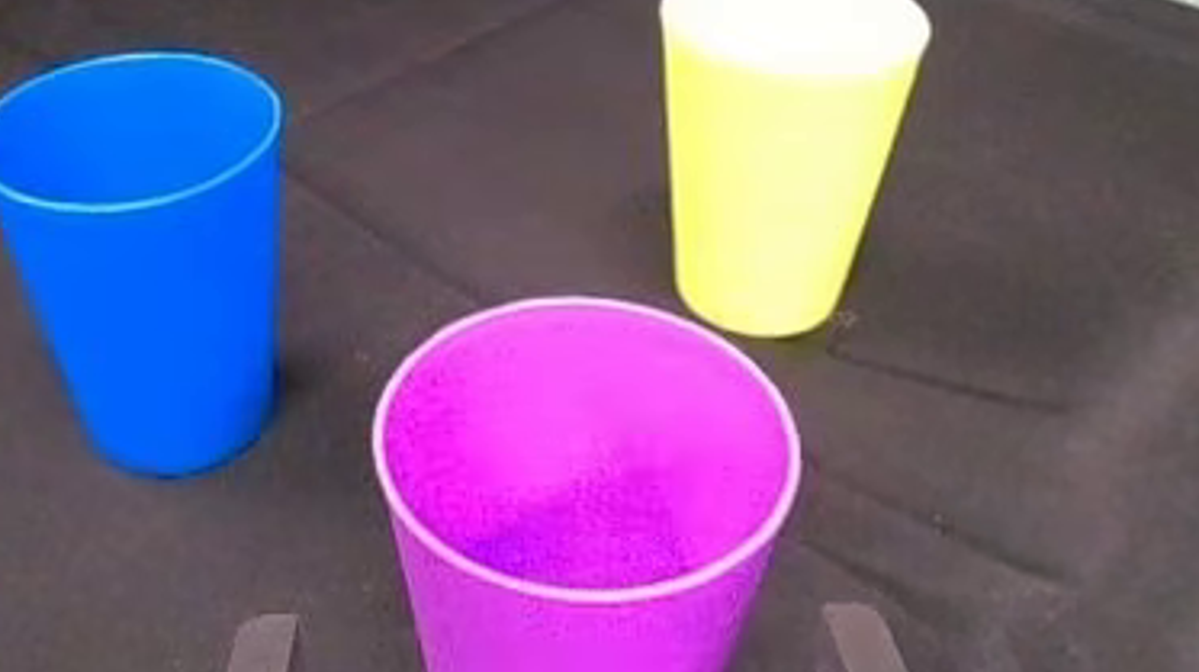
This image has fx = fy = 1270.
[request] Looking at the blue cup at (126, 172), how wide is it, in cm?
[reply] 5.4 cm.
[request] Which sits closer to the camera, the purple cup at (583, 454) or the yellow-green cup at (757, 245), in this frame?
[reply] The purple cup.
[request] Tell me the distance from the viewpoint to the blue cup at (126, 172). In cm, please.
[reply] 30.0 cm.
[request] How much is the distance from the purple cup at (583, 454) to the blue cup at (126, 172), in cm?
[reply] 13.6 cm.
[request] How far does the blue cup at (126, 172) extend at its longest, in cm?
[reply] 9.4 cm.
